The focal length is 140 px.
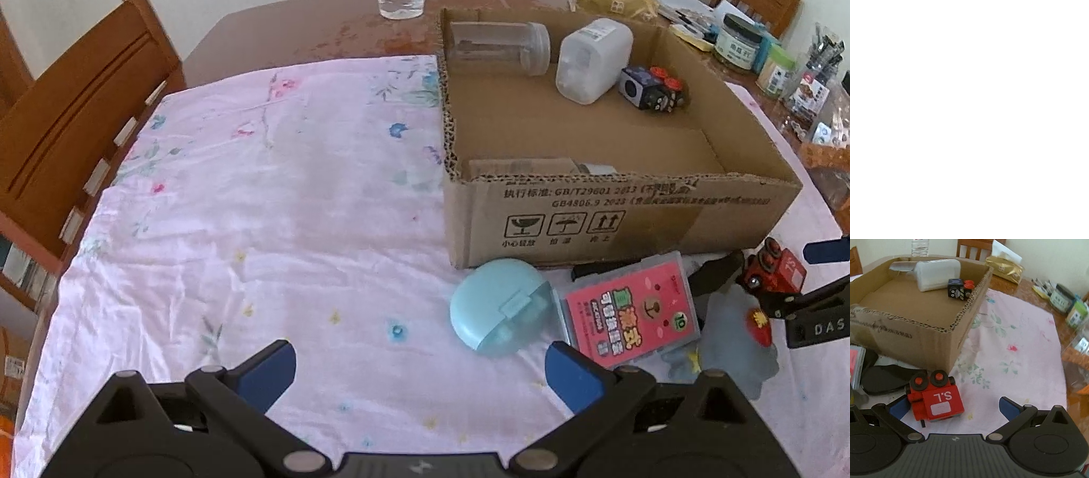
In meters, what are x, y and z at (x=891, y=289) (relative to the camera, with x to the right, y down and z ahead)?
(-0.172, -0.161, 0.245)

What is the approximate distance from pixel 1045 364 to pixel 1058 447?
7.48 inches

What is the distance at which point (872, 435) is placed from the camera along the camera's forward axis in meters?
0.044

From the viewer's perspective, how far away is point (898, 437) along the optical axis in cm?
4.8

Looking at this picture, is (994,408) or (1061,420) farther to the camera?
(994,408)

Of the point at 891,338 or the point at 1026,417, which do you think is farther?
the point at 891,338

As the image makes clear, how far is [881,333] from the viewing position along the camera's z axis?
120mm

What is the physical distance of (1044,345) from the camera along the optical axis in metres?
0.233

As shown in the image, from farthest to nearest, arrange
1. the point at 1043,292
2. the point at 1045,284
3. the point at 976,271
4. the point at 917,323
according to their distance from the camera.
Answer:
the point at 1045,284 > the point at 1043,292 > the point at 976,271 > the point at 917,323

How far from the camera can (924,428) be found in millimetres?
126

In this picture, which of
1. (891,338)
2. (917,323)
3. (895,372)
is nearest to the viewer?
(917,323)

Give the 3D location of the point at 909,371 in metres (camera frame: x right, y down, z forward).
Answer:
(-0.070, 0.015, 0.149)

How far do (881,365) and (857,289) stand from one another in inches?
7.44

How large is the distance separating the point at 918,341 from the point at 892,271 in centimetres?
29.7

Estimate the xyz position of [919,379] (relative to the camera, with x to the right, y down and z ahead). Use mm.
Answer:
(-49, 21, 127)

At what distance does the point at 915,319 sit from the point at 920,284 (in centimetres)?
9.7

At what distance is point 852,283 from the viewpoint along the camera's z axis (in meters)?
0.163

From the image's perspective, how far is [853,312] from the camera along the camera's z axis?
10.3 cm

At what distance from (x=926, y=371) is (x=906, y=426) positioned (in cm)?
9.7

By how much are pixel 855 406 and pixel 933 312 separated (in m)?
0.182

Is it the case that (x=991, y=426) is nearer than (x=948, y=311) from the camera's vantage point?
Yes

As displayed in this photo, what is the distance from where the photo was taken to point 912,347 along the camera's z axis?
0.410ft

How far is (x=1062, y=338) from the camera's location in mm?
268
